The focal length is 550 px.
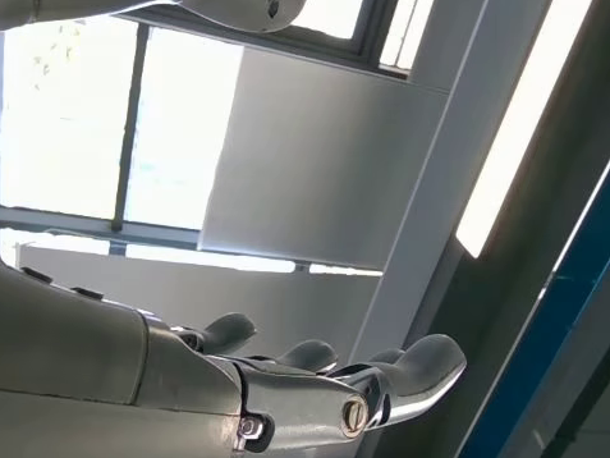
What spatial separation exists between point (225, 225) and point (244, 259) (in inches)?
8.34

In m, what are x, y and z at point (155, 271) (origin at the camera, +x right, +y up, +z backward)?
(-0.647, -0.183, -2.405)

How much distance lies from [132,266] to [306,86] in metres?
1.095

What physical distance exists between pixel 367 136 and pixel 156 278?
1109 millimetres

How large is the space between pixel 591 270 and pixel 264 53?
3.974 ft

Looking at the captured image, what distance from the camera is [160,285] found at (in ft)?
8.037

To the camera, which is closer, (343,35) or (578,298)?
(578,298)

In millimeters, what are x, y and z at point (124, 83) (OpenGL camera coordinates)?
(-660, 533, -2003)

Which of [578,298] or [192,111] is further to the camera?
[192,111]

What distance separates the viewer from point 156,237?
2361 millimetres

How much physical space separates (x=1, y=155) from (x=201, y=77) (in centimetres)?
88.0

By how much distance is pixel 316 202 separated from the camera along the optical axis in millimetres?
2211

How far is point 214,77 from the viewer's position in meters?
1.997

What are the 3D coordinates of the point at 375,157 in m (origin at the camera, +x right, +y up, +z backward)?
(0.272, 0.275, -2.114)

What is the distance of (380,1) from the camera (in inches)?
72.44

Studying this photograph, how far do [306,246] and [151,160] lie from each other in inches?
28.37

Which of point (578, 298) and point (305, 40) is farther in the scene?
point (305, 40)

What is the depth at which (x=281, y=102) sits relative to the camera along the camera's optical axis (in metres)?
1.958

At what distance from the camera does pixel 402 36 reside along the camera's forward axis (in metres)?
1.905

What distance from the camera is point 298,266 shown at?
95.75 inches

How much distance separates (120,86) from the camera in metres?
2.012
